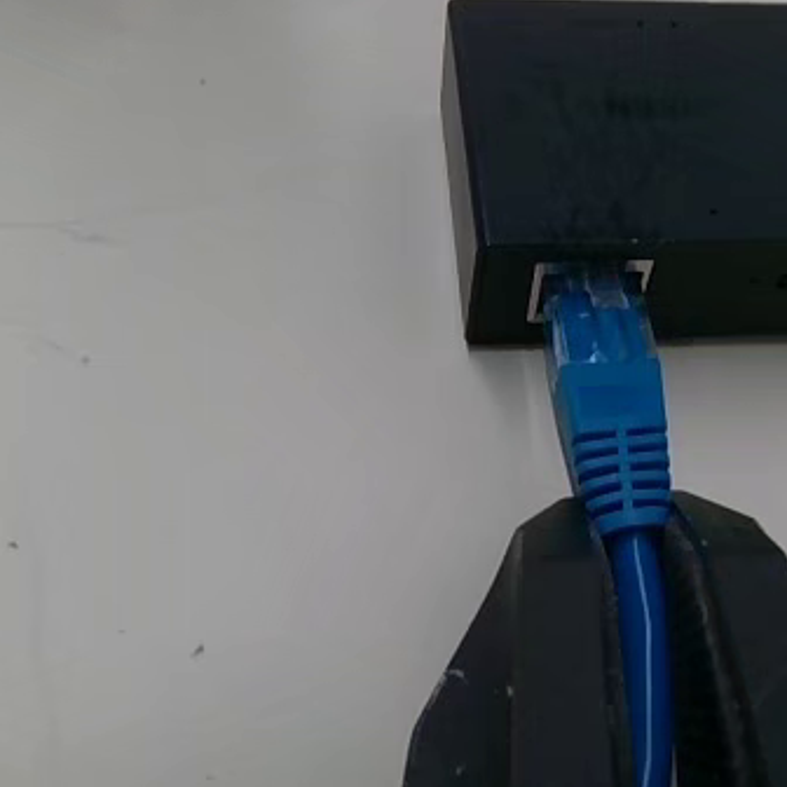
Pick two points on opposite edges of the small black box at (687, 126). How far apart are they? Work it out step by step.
Real span: about 4.7 cm
Edges: (683, 2), (695, 335)
Apparent span = sqrt((695 - 683)^2 + (335 - 2)^2) = 333 px
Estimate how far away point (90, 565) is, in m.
0.102
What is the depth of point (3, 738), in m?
0.093
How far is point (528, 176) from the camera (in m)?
0.108
